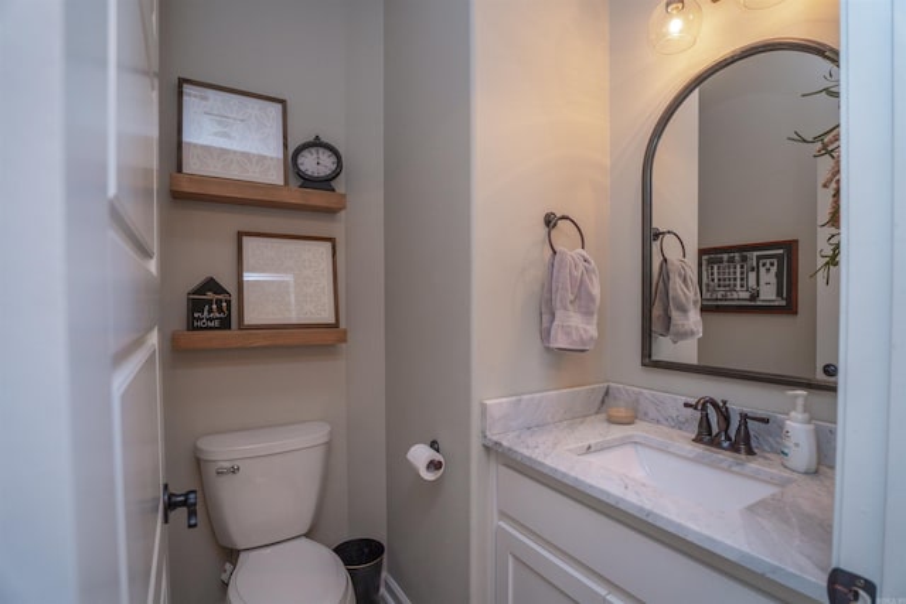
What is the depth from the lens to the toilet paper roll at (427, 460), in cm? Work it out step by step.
Edges: (414, 444), (439, 477)
True size across the line of sight ~ 13.4 cm
Size in the image = sqrt((439 - 414)**2 + (477 - 444)**2) = 41 px
Focal length ~ 410 px
Distance from the camera = focal length * true size / size in the image = 410 * 13.4 / 41 = 134.0 cm
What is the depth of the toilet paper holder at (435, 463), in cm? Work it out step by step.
Edges: (437, 439), (433, 471)
True size across the line of sight ~ 10.4 cm
Size in the image = sqrt((437 - 433)**2 + (471 - 439)**2) = 32 px
Distance from the camera = focal length * true size / size in the image = 410 * 10.4 / 32 = 133.2 cm
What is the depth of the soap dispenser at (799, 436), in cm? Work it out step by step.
Edges: (799, 389), (799, 473)
True size across the line of sight ~ 19.8 cm
Size in the image = 473 - 389 = 84 px
Distance from the camera = focal length * true size / size in the image = 410 * 19.8 / 84 = 96.6 cm
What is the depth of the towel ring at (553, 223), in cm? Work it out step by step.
Edges: (546, 235), (584, 235)
True size across the line of sight ~ 12.5 cm
Size in the image = 584 - 546 = 38 px
Distance from the camera = focal length * true size / size in the image = 410 * 12.5 / 38 = 134.9 cm
